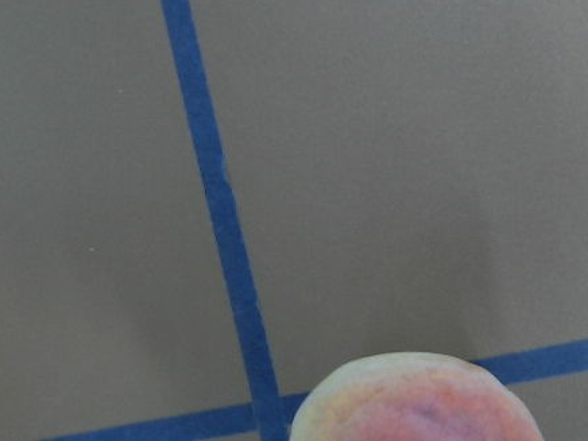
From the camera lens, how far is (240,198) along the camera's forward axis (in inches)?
8.64

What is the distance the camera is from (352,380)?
169 mm

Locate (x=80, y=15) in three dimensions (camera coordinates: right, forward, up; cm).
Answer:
(-7.8, 23.0, 7.5)

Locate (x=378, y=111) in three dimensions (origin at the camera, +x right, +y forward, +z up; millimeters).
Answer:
(29, 208, 37)

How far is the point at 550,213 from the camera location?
0.197 m

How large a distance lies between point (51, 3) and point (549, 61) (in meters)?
0.179

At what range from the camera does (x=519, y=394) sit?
0.202 meters

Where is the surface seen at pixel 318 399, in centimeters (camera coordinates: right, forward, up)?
(0.7, 17.2, -4.8)

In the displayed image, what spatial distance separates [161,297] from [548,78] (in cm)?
15.2

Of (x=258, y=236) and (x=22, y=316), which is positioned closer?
(x=258, y=236)

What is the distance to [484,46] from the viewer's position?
20.0 cm

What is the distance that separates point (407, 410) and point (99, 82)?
15.7cm

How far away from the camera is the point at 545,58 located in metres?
0.196

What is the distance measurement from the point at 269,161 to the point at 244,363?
0.071 m

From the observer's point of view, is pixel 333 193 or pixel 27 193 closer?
pixel 333 193

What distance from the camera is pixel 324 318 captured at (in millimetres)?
215

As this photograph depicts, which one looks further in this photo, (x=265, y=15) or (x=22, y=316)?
(x=22, y=316)

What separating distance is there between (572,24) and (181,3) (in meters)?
0.135

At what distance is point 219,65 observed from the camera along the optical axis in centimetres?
21.9

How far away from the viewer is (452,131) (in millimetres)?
203

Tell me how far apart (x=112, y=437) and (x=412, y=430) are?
0.128 meters
